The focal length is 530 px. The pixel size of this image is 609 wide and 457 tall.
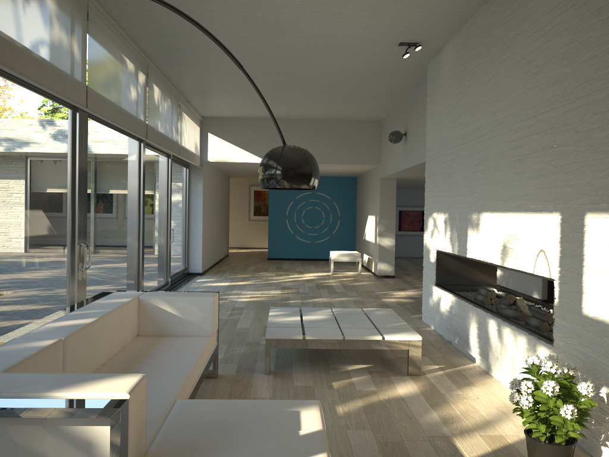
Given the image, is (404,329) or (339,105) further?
(339,105)

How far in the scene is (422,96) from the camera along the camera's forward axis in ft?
23.3

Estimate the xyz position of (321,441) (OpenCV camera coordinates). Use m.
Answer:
(0.07, 0.86, 2.06)

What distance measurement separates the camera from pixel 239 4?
180 inches

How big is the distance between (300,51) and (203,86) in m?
2.25

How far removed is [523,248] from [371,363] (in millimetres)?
1598

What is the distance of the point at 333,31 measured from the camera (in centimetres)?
522

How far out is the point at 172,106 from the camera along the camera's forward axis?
25.0ft

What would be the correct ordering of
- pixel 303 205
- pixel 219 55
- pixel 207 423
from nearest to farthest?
1. pixel 207 423
2. pixel 219 55
3. pixel 303 205

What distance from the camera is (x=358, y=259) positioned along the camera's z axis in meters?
10.8

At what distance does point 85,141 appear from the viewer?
14.6 feet

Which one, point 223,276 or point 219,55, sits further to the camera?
point 223,276

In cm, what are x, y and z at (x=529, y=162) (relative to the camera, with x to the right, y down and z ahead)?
(153, -41, 359)

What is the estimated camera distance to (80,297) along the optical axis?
4.41 meters

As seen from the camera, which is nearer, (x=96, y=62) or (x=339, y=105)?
(x=96, y=62)

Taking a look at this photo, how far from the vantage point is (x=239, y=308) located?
6835mm

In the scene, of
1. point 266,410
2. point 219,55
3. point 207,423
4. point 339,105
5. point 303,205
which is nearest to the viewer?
point 207,423

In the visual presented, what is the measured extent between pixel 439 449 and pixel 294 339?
4.96ft

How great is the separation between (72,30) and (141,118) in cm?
200

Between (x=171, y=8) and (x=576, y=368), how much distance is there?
7.95 feet

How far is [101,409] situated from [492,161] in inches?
139

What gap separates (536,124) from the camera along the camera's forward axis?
3.48 meters

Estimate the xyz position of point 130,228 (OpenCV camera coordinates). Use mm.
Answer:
(-1955, 80, 5927)
